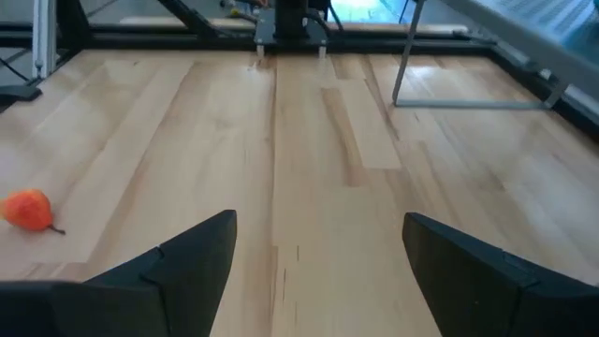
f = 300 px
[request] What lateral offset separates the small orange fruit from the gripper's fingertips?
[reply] left by 22.5 cm
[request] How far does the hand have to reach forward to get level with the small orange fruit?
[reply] approximately 11.6 cm
